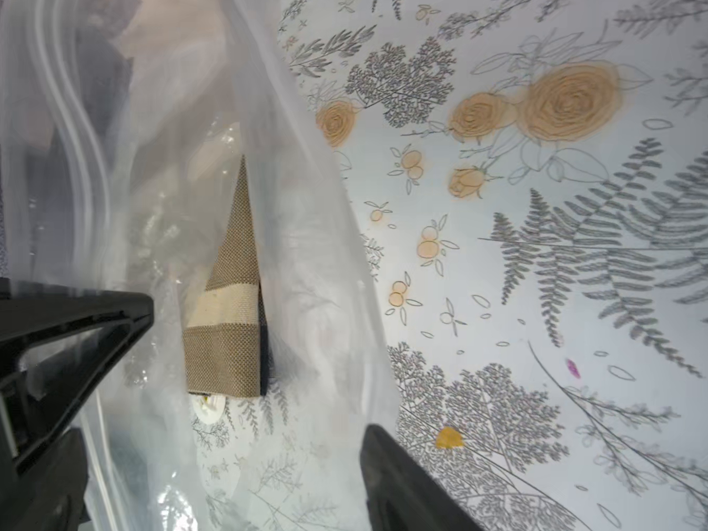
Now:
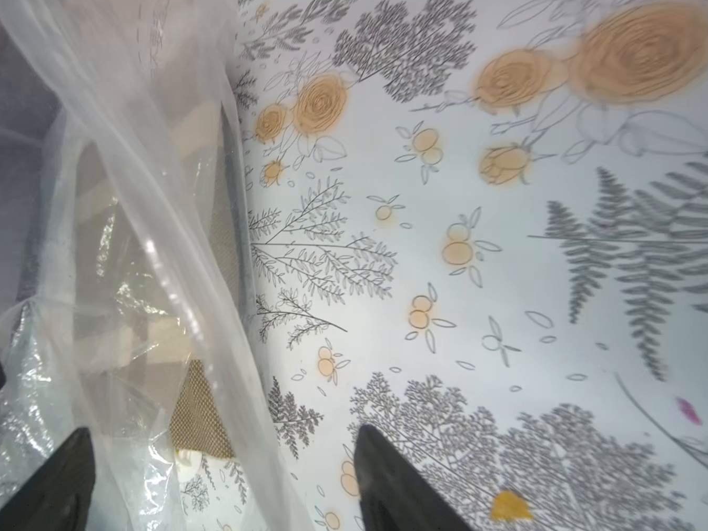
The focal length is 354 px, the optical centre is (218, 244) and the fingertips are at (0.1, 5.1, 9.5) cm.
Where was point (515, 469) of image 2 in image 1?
[455, 411]
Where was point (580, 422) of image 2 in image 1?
[502, 377]
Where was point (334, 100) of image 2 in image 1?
[344, 122]
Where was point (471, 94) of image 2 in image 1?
[447, 125]
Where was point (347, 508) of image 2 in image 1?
[335, 443]
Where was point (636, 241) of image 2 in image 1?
[551, 245]
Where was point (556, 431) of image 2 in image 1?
[485, 383]
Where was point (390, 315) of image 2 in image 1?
[375, 296]
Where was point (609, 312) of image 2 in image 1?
[528, 297]
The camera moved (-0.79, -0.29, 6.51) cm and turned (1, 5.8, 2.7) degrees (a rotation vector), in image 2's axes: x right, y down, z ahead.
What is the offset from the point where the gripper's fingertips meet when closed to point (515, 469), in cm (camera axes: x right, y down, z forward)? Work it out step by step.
In image 1: (455, 411)
Lens distortion: small
With the camera's turn undone = (455, 411) rotated by (-1, -5.8, -2.7) degrees = (415, 398)
Parallax in x = 415 - 515 = -100 px
Pixels from centre = 415 - 218 = 197 px
Depth = (focal length * move right - pixels from centre * move ahead) / parallax = (354 * (-0.79) - 197 * 6.51) / (-100) = (-279.66 - 1282.47) / (-100) = -1562.13 / (-100) = 15.6 cm
Right of the camera ≈ 13.1 cm
Down from the camera ≈ 9.3 cm
From the fingertips = (right, down, depth) - fingertips = (13.1, 9.3, 15.6) - (0.1, 5.1, 9.5) = (13.0, 4.2, 6.1) cm
Would the fingertips close on that exact spot? no
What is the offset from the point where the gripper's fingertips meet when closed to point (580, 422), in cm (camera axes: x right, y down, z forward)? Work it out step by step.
In image 1: (502, 377)
Lens distortion: small
With the camera's turn undone = (502, 377) rotated by (-1, -5.8, -2.7) degrees = (454, 362)
Parallax in x = 454 - 580 = -126 px
Pixels from centre = 454 - 218 = 236 px
Depth = (focal length * move right - pixels from centre * move ahead) / parallax = (354 * (-0.79) - 236 * 6.51) / (-126) = (-279.66 - 1536.36) / (-126) = -1816.02 / (-126) = 14.4 cm
Right of the camera ≈ 14.8 cm
Down from the camera ≈ 6.8 cm
From the fingertips = (right, down, depth) - fingertips = (14.8, 6.8, 14.4) - (0.1, 5.1, 9.5) = (14.7, 1.7, 4.9) cm
Would the fingertips close on that exact spot? no
